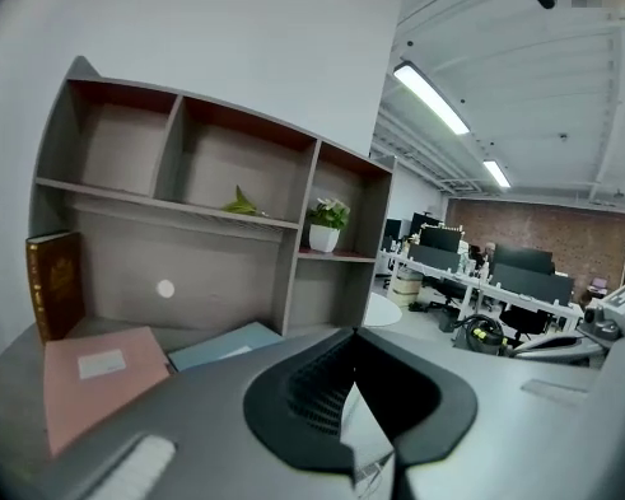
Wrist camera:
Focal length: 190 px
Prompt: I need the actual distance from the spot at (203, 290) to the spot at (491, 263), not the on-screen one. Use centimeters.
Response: roughly 239.5 cm

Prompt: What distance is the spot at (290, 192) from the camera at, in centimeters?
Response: roughly 52.7 cm

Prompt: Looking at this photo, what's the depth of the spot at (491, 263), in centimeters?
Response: roughly 149.8 cm

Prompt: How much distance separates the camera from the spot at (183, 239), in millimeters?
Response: roughly 462 mm

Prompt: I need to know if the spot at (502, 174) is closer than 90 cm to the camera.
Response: no

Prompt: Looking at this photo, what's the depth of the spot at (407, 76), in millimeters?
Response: roughly 1107 mm

